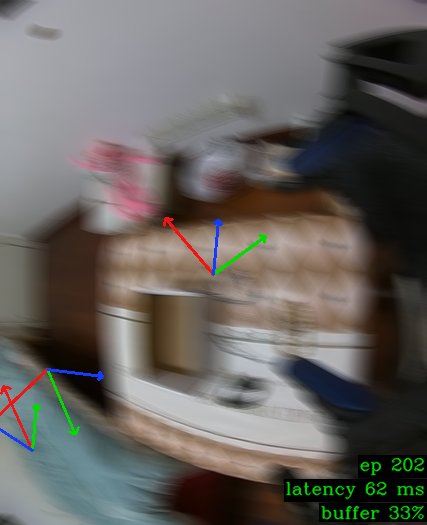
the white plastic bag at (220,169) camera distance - 71.3 centimetres
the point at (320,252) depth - 32.0 centimetres
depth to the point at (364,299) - 28.0 centimetres
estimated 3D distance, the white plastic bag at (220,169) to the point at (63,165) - 78.5 centimetres
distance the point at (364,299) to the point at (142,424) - 58.8 centimetres
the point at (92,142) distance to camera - 71.7 centimetres
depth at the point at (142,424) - 44.4 centimetres
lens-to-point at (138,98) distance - 54.5 centimetres
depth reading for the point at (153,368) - 39.6 centimetres
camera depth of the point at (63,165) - 81.6 centimetres
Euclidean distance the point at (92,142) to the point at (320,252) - 92.4 centimetres
